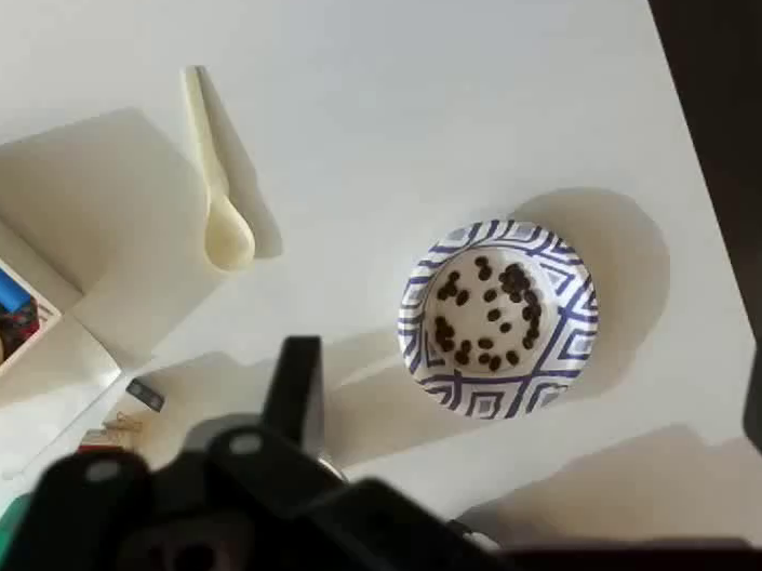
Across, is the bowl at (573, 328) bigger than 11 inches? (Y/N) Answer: N
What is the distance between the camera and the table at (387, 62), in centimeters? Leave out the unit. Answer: 57
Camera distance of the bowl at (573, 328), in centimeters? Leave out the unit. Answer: 60
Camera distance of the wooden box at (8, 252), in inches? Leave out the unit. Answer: 21
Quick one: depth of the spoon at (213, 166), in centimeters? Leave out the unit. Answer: 56
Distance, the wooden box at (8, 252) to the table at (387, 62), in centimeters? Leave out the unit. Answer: 29
